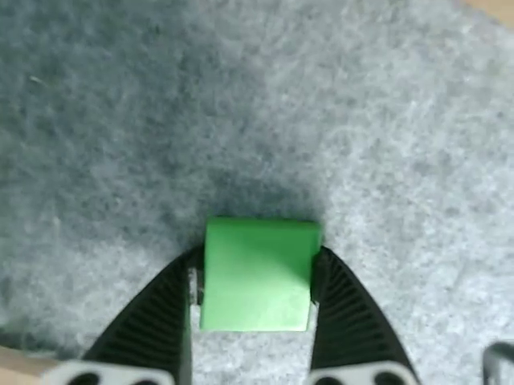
What width must the gripper clear to close on the green square seen at [258, 258], in metres? -> 0.034 m
Where along the depth axis is the green square seen at [258, 258], counting from the camera, in metres? -> 0.117 m
